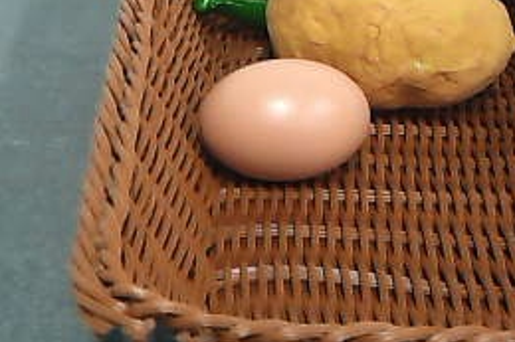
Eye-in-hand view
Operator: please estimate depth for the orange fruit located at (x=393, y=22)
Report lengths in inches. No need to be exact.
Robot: 13 inches.
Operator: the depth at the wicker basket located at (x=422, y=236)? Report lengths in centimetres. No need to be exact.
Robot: 30 centimetres.
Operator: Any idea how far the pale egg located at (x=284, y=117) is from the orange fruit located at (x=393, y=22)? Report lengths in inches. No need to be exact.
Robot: 2 inches.
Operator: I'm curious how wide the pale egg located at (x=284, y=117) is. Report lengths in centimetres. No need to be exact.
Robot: 6 centimetres.
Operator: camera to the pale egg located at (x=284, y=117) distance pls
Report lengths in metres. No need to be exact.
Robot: 0.30 metres.
